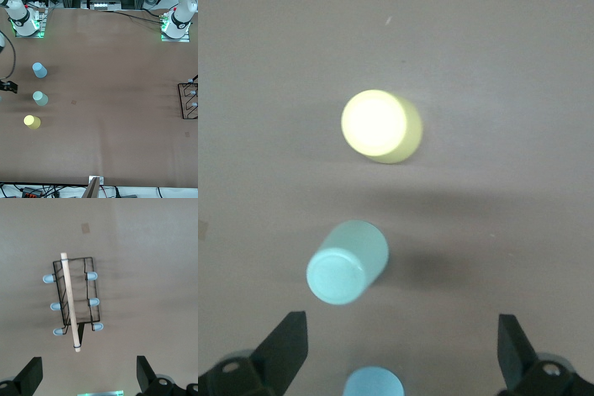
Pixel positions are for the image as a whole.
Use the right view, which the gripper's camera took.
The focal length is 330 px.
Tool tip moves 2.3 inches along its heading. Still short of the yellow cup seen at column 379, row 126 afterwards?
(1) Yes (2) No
(1)
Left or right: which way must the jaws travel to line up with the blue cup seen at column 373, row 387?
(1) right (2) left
(2)
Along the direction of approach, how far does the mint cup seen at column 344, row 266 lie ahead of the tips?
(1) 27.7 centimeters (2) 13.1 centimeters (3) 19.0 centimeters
(2)
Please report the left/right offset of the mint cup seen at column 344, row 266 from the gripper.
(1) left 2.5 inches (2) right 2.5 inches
(1)
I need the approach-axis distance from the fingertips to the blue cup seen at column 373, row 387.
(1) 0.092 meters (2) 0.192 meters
(2)
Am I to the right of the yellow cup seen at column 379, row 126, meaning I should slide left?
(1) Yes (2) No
(1)
